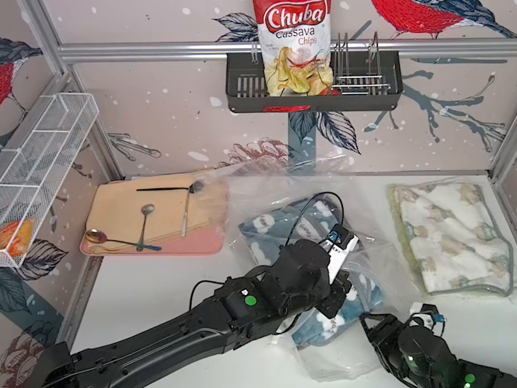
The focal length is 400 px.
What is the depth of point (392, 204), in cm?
112.7
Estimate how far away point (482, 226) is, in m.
1.032
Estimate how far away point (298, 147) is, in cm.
122.7
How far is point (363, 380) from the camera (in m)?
0.840
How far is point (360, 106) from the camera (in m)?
0.931
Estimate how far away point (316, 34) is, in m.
0.834
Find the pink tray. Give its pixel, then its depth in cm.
(206, 239), 108.2 cm
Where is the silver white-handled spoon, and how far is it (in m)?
(183, 232), 1.086 m
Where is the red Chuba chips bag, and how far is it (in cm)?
(295, 30), 82.9 cm
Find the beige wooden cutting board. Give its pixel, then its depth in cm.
(183, 201), 117.0 cm
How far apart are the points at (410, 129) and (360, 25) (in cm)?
36.2
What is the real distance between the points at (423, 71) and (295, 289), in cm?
76.7
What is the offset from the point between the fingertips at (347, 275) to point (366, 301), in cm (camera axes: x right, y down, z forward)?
6.1, 7.9, 12.6
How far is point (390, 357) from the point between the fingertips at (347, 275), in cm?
16.8
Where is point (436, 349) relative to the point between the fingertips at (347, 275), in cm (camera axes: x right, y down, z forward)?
11.7, 9.2, -13.1
